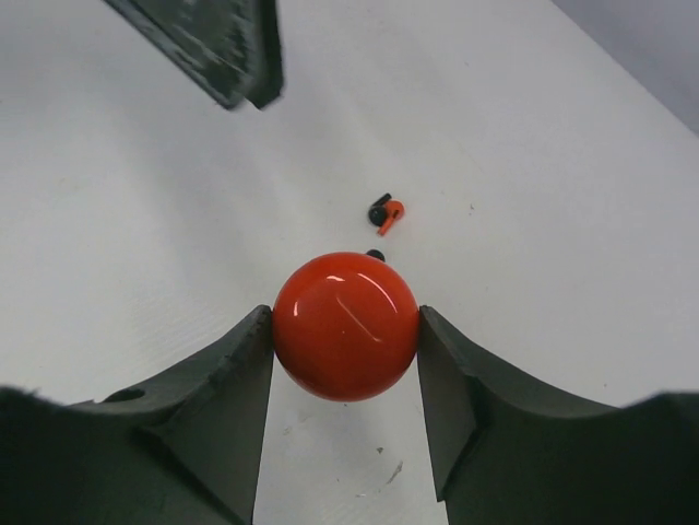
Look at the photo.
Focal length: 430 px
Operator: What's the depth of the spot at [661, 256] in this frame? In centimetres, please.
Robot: 37.4 cm
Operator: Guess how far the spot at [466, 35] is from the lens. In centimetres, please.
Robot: 45.5 cm
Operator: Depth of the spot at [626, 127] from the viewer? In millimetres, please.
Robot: 436 mm
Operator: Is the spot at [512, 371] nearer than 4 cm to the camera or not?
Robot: Nope
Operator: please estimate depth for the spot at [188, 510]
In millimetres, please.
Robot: 73 mm
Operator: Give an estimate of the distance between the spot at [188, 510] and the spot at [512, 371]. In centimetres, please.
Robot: 6.9 cm
